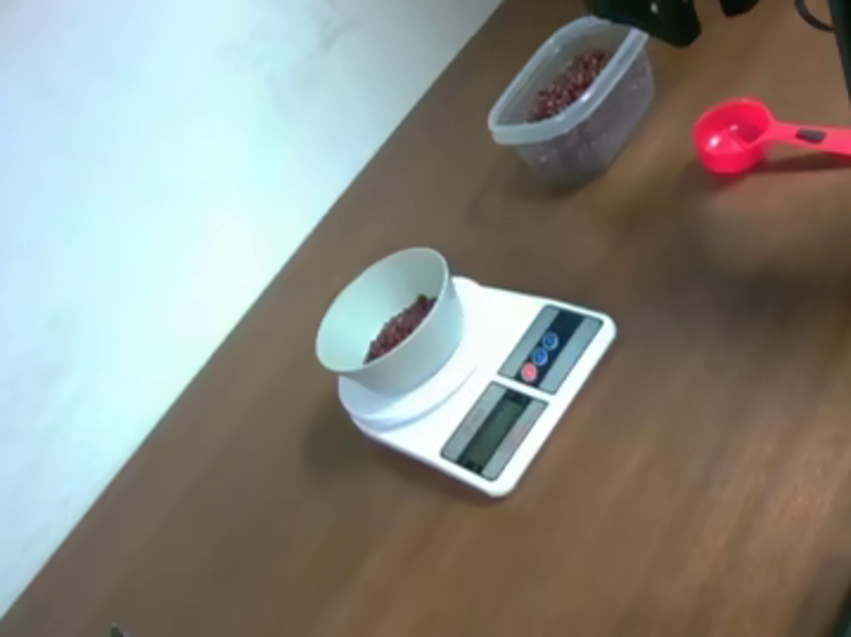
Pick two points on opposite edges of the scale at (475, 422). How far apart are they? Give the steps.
Real size ≈ 15.3 cm
Opposite edges: (411, 456), (521, 293)
Size in pixels = sqrt((521 - 411)^2 + (456 - 293)^2) = 197 px
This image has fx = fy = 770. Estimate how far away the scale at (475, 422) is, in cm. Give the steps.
Distance = focal length * real size / size in pixels = 770 * 15.3 / 197 = 59.8 cm
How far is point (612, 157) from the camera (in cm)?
68.5
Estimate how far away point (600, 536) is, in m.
0.46
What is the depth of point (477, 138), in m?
0.86
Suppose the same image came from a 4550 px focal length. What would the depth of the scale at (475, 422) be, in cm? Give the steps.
Distance = focal length * real size / size in pixels = 4550 * 15.3 / 197 = 353.4 cm
